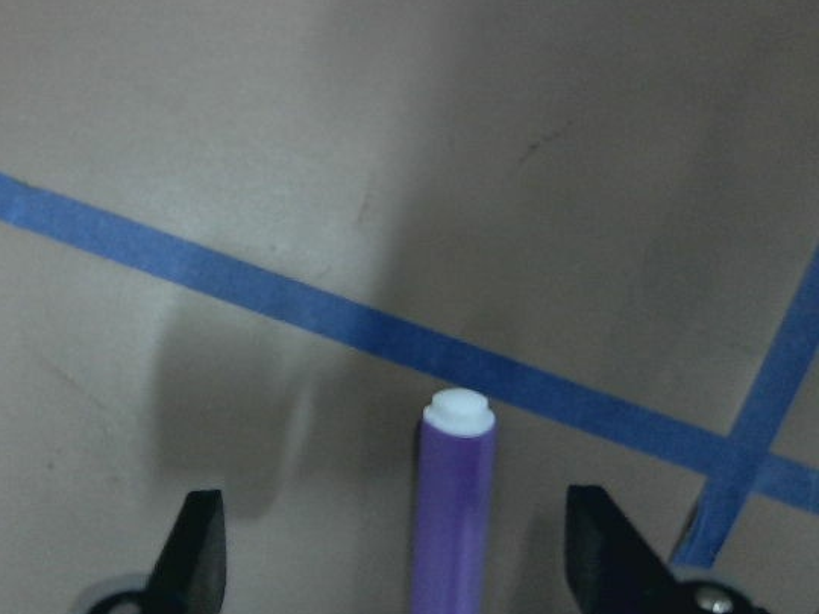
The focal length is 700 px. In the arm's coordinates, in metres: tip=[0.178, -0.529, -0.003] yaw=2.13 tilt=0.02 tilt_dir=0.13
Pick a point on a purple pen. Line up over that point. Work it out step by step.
Purple pen: at (454, 519)
Where the gripper would land: (390, 503)
Offset right in the picture ≈ 0.014 m
Offset up in the picture ≈ 0.000 m
Picture right, in the arm's axes = (cos(yaw), sin(yaw)) = (cos(2.13), sin(2.13)) = (-0.531, 0.848)
Picture up, in the arm's axes = (-sin(yaw), cos(yaw)) = (-0.848, -0.531)
Move = offset right * picture right + offset up * picture up = 0.014 * (-0.531, 0.848) + 0.000 * (-0.848, -0.531) = (-0.007, 0.012) m
New position = tip + move = (0.178, -0.529) + (-0.007, 0.012) = (0.171, -0.517) m
Length of the move = sqrt((-0.007)^2 + 0.012^2) = 0.014 m
Already lined up (within 0.02 m)? 0.014 < 0.02, so yes
